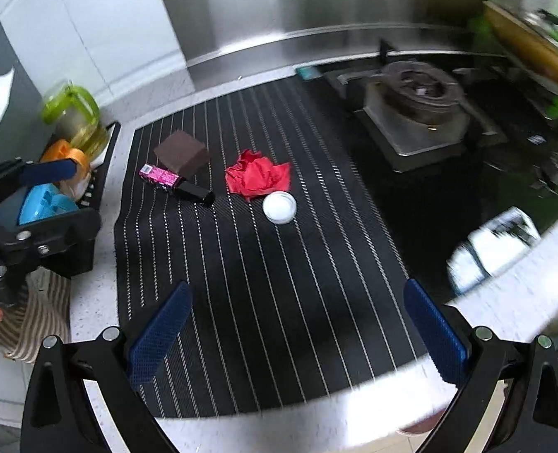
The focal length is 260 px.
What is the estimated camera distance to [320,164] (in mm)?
282

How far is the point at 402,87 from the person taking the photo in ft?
0.880

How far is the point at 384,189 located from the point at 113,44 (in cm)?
46.9

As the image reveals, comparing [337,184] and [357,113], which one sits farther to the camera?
[357,113]

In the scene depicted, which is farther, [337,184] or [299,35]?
[299,35]

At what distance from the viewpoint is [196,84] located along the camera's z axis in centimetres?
38.8

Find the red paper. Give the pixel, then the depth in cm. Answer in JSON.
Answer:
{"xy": [258, 176], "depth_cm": 23.4}

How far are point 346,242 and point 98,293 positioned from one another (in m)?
0.297

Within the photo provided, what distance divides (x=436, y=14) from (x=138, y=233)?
0.676m

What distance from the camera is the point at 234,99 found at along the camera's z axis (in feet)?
1.214

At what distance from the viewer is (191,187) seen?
0.883ft

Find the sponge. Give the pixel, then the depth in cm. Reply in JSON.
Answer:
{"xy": [181, 152], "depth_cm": 29.3}

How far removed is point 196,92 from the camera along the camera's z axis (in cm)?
40.3

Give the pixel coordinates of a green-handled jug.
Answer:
(74, 119)

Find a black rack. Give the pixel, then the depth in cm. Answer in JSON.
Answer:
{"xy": [89, 197], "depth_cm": 32.5}

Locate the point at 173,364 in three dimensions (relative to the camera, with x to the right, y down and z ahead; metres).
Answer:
(-0.103, 0.135, 0.205)

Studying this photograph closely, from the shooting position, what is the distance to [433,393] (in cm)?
15.8

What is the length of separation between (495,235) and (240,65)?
45.9 centimetres

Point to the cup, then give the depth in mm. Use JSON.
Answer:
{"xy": [280, 206], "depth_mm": 251}

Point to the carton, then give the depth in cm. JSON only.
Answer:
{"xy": [174, 179], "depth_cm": 27.3}

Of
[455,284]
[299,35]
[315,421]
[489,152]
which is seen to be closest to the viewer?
[315,421]

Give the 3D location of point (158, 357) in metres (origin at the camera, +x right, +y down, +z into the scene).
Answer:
(-0.044, 0.048, 0.076)

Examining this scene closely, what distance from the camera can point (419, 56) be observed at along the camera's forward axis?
1.221 ft
